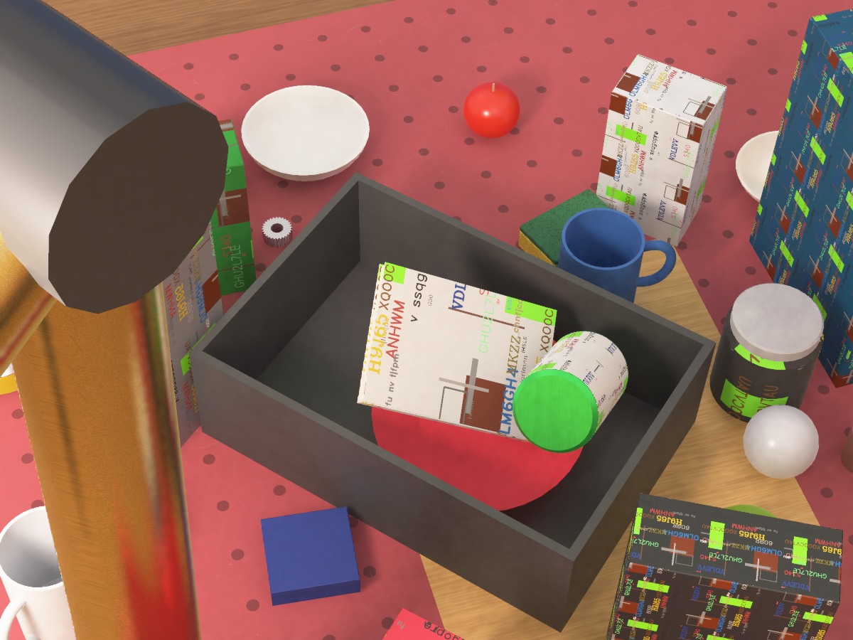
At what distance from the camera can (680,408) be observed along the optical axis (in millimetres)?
1343

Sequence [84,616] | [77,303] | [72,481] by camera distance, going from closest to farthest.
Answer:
1. [77,303]
2. [72,481]
3. [84,616]

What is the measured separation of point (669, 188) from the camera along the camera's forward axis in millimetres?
1529

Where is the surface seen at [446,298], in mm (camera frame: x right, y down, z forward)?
(17, -19, 1339)

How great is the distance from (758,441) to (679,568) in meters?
0.306

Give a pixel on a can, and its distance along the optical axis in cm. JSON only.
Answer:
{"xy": [570, 392], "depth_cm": 126.3}

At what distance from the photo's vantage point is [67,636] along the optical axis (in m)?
1.262

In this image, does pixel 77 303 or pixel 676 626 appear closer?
pixel 77 303

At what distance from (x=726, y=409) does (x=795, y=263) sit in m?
0.167

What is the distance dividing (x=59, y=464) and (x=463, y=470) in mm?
622

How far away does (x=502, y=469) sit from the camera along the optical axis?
1367mm

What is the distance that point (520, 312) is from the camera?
1.375m

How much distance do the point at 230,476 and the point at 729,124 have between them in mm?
691

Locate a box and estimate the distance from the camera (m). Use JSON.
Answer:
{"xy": [310, 555], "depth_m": 1.325}

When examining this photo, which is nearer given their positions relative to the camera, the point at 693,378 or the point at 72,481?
the point at 72,481

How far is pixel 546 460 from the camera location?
53.70 inches

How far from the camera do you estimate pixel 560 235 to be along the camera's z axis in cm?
155.1

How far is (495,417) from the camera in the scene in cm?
135.0

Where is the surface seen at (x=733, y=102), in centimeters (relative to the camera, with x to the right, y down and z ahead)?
(34.3, -24.3, 172.1)
